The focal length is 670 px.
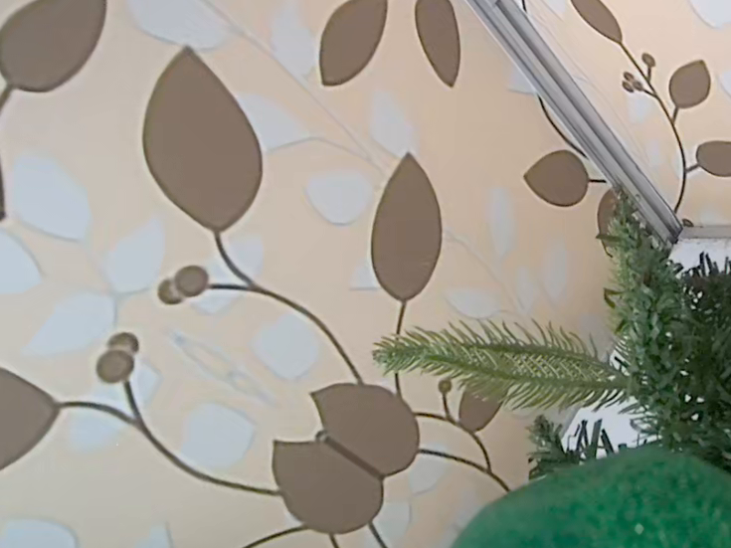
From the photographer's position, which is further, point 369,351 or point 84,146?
point 369,351

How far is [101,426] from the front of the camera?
706mm

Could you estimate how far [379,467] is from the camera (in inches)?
30.80

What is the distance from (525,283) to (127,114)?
0.43 m

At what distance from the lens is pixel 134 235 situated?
2.316 feet

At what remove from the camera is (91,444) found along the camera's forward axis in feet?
2.31

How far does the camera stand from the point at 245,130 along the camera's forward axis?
2.384ft

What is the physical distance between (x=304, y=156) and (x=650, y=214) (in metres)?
0.44

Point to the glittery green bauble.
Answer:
(625, 517)

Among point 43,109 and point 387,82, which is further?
point 387,82

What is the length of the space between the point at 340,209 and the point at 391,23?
195 mm

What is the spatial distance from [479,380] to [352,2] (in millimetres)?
578

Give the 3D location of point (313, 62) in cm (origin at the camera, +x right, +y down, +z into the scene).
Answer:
(-4.1, -19.9, 74.1)

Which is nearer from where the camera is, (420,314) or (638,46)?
(638,46)

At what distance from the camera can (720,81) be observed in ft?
2.02

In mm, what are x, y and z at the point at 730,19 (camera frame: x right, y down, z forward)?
(327, -224, 552)

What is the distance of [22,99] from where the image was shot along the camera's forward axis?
2.229ft

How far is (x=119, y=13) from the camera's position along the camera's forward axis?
69.5 centimetres
